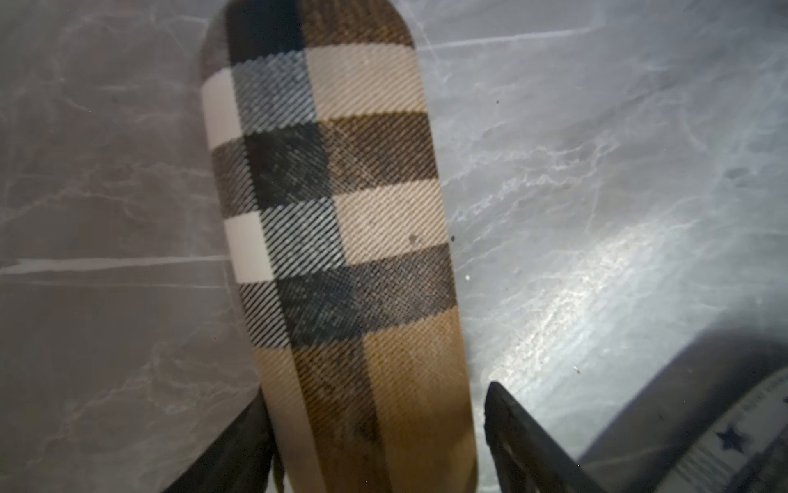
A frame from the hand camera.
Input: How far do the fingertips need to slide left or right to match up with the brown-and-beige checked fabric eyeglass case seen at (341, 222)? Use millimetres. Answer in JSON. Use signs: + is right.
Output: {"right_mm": -11}
